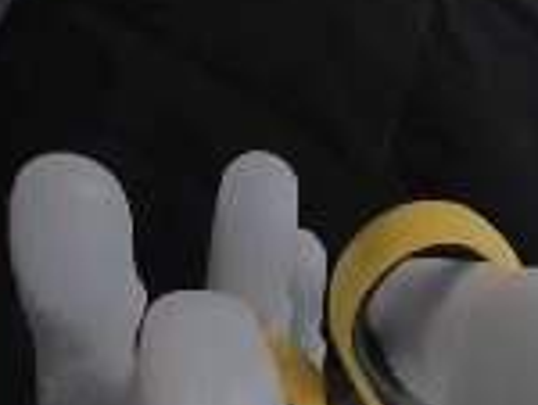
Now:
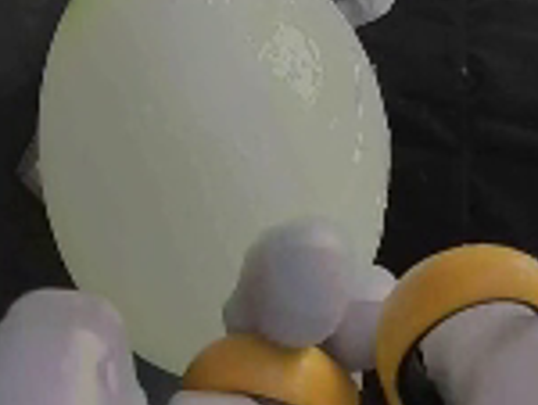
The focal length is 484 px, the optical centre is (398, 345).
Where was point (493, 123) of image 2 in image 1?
out of view
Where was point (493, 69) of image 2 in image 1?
out of view
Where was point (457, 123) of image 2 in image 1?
out of view
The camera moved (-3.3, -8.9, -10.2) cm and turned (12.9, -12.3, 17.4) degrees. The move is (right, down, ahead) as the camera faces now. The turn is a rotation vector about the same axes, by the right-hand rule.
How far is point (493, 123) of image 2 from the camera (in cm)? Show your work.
In image 1: out of view, so can't triangulate
Depth by eye ≈ 104.0 cm
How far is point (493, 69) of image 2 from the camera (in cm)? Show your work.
In image 1: out of view, so can't triangulate
Depth by eye ≈ 112.2 cm
